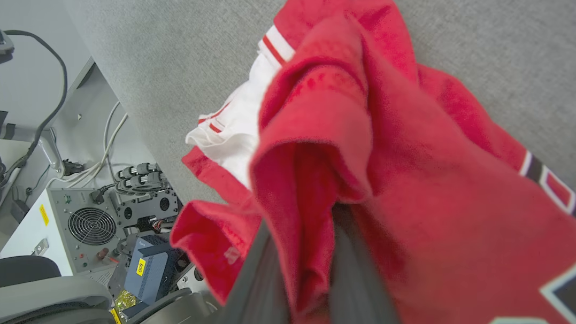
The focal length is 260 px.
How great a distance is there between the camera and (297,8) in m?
0.14

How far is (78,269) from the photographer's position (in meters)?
0.66

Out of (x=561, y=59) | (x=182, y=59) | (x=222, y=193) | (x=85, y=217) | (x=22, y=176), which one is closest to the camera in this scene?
(x=561, y=59)

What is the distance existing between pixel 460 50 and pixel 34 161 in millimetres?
1620

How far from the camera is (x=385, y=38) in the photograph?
0.427 ft

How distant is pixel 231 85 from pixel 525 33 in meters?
0.19

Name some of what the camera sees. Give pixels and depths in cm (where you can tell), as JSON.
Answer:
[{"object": "yellow sticker", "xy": [140, 267]}, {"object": "grey box", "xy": [89, 225], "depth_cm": 74.8}]

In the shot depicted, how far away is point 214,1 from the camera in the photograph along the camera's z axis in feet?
0.72

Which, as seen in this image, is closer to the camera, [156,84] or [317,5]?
[317,5]

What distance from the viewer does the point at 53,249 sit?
2.260 feet

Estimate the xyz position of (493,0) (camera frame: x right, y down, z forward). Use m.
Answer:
(0.111, -0.088, 0.129)

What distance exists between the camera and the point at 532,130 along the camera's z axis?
11.7 centimetres

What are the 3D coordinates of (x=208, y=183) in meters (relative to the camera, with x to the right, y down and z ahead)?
(-0.060, 0.016, 0.201)

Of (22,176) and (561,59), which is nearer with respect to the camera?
(561,59)

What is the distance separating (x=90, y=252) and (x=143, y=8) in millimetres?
703

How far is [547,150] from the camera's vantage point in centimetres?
11.4

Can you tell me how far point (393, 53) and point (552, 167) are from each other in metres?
0.09

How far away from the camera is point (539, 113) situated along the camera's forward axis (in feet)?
0.38
